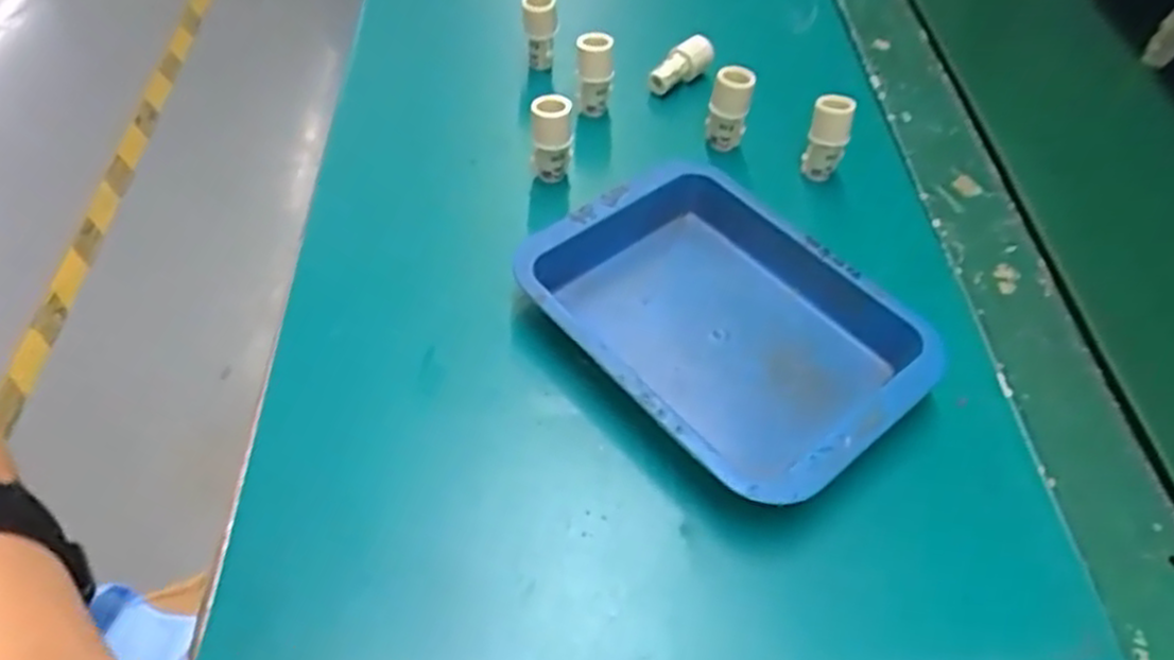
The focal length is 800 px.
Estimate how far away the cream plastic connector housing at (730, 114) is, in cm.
41.8
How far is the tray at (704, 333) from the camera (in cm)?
33.5
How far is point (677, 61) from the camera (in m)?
0.450
